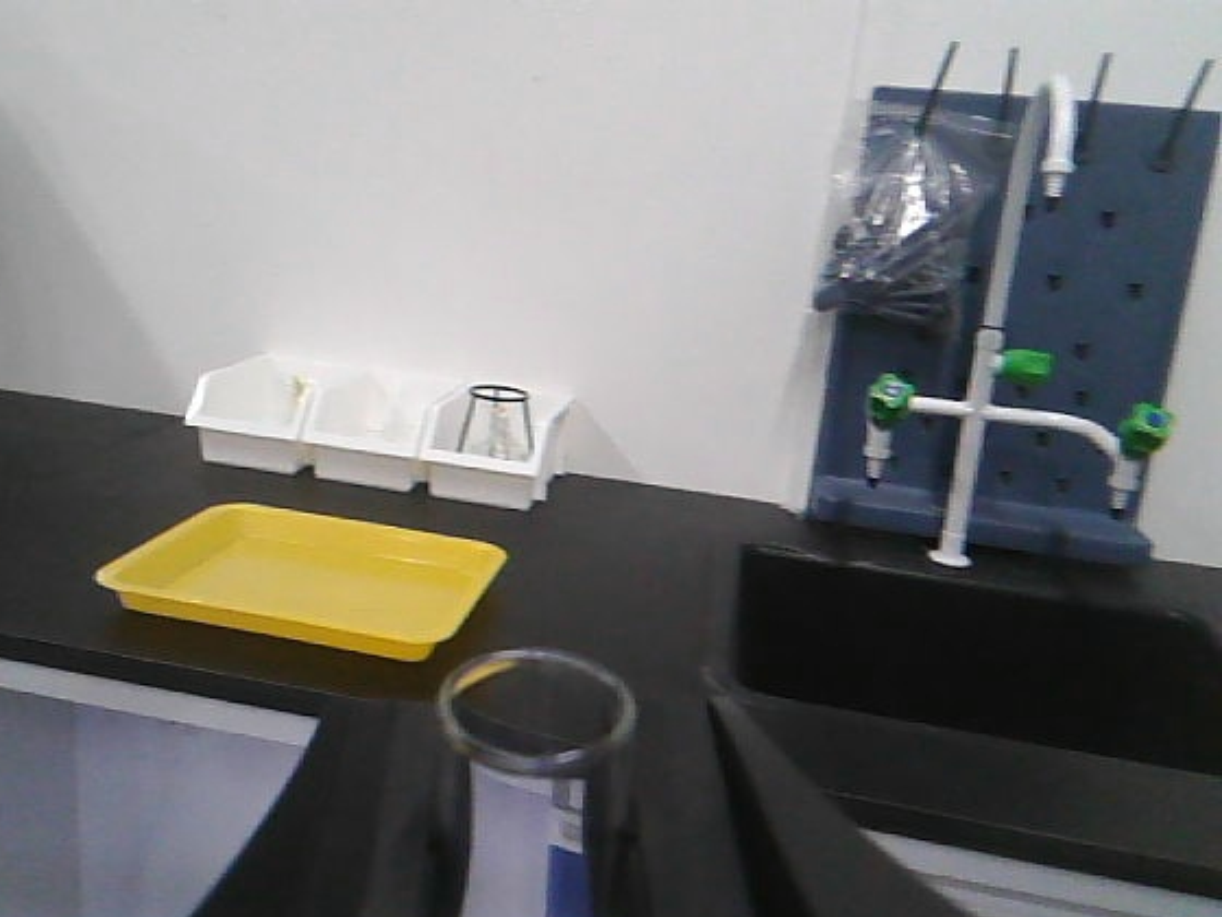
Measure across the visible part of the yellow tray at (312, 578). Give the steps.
True span ~ 33.2 cm
Edge pixels: (141, 548), (472, 606)
Span in the image = sqrt((472 - 141)**2 + (606 - 548)**2) = 336 px
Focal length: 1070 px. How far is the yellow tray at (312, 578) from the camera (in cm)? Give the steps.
Depth = focal length * true span / span in the image = 1070 * 33.2 / 336 = 105.7 cm
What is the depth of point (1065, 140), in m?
1.046
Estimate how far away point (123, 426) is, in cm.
157.8
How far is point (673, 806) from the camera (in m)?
0.095
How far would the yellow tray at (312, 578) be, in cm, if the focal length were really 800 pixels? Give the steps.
Depth = focal length * true span / span in the image = 800 * 33.2 / 336 = 79.0 cm
